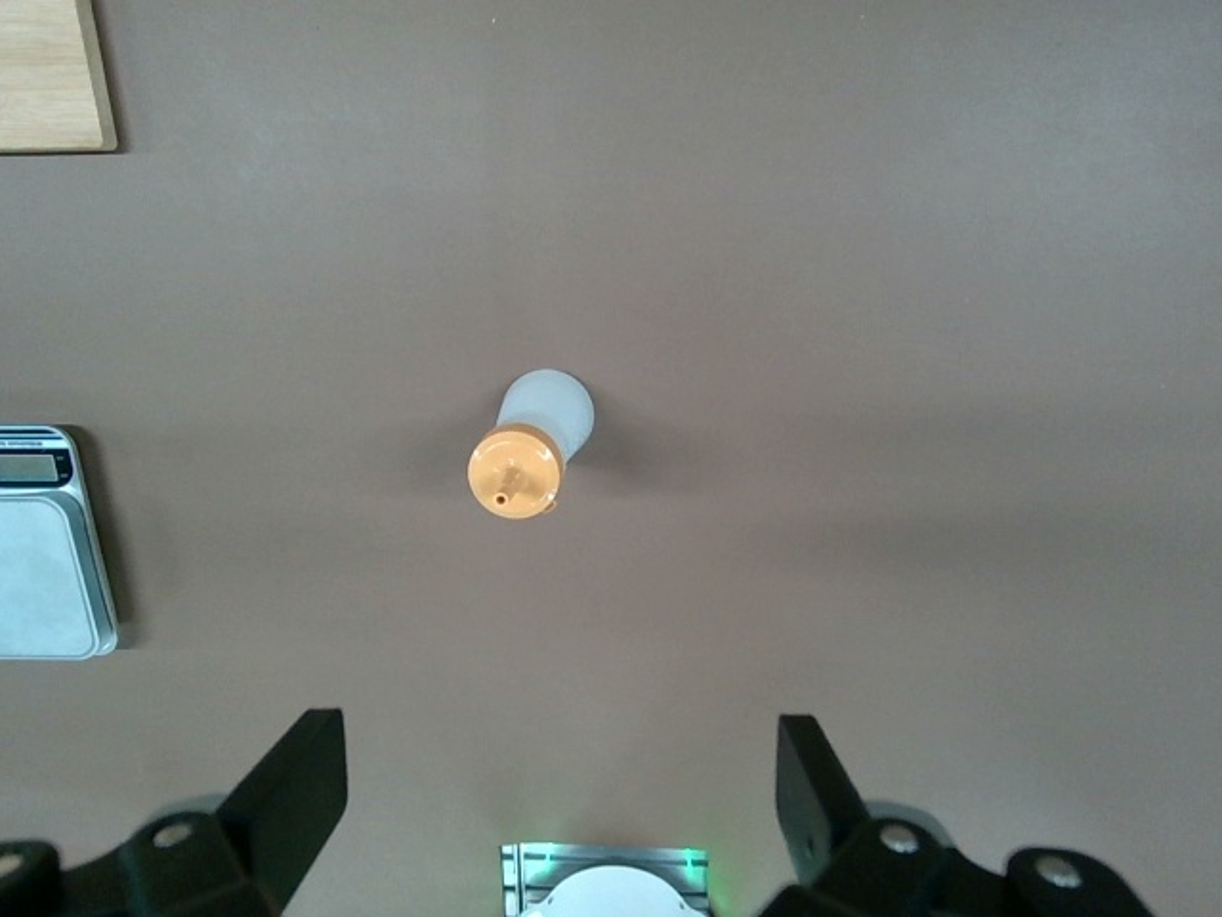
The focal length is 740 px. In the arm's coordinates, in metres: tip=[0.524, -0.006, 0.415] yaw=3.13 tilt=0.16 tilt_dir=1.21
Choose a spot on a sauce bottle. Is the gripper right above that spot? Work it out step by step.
Sauce bottle: pixel (526, 451)
Where the gripper would land: (625, 397)
Gap right in the image ≈ -0.050 m
Gap up in the image ≈ -0.002 m
Image right, in the arm's axes = (cos(yaw), sin(yaw)) = (cos(3.13), sin(3.13)) = (-1.000, 0.012)
Image up, in the arm's axes = (-sin(yaw), cos(yaw)) = (-0.012, -1.000)
Move = gap right * image right + gap up * image up = -0.050 * (-1.000, 0.012) + (-0.002) * (-0.012, -1.000) = (0.050, 0.001) m
New position = tip + move = (0.524, -0.006) + (0.050, 0.001) = (0.574, -0.005) m
Distance to move = sqrt(0.050^2 + 0.001^2) = 0.050 m
Lined up (within 0.02 m)? 0.050 >= 0.02, so no
